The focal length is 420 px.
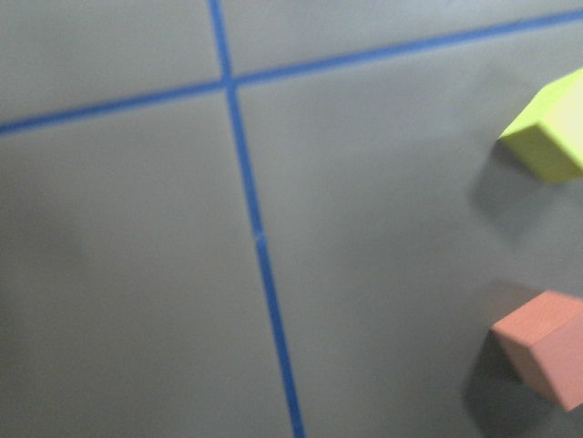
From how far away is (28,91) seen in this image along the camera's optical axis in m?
0.360

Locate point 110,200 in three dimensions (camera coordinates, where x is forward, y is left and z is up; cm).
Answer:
(36.4, 15.5, 1.8)

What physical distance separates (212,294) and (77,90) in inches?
8.22

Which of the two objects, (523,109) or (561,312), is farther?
(523,109)

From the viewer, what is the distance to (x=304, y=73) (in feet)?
1.214

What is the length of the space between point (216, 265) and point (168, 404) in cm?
12.8

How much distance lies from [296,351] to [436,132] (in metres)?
0.230

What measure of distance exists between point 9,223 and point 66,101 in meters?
0.114

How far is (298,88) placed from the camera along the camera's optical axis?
37.0cm

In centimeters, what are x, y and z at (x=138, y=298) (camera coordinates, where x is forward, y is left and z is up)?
(36.5, 13.3, -6.7)

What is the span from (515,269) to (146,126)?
0.349 m

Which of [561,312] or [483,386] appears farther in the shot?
[483,386]

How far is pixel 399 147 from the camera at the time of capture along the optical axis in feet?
1.230

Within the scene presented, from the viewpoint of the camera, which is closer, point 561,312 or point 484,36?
point 561,312

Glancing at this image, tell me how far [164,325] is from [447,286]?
0.251 metres

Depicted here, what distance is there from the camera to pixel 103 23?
36.1cm

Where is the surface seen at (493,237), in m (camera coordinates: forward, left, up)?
(0.379, -0.180, -0.014)

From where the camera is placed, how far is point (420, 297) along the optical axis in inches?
14.81

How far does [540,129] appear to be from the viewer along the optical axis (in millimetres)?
328

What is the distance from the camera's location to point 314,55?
14.56 inches

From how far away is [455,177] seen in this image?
37.7 cm
